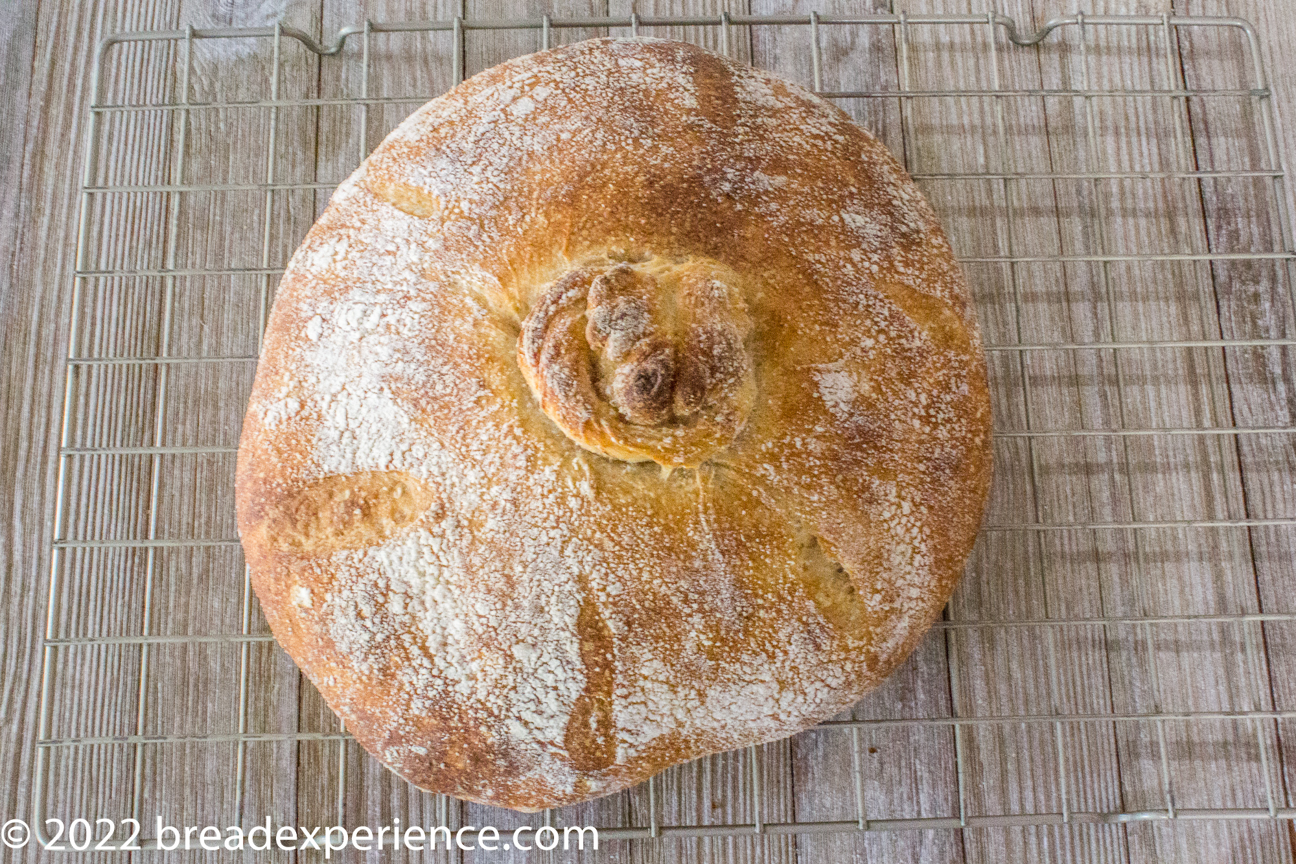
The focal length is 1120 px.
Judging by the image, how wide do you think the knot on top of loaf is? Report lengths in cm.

6.4 cm.

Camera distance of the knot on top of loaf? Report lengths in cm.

29.9 cm.

